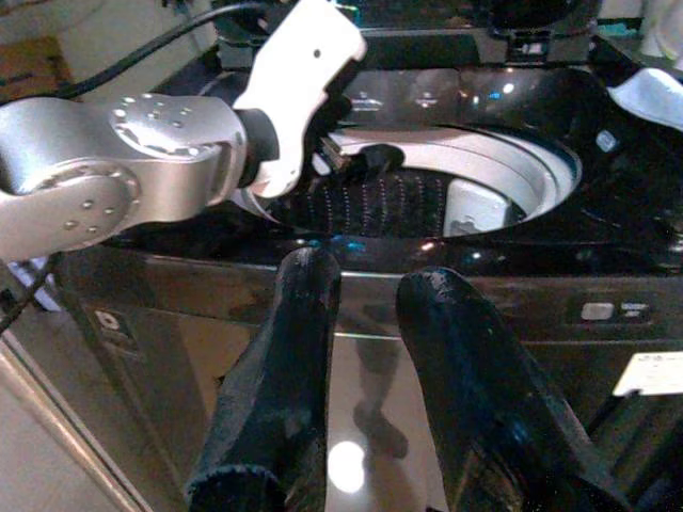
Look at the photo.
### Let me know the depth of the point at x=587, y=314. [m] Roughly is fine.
0.28 m

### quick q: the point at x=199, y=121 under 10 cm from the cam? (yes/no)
no

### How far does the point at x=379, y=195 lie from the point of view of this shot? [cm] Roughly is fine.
83 cm

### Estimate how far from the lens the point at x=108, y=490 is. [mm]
558 mm

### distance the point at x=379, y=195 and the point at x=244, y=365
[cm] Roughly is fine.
78 cm

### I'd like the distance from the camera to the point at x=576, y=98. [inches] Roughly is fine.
20 in

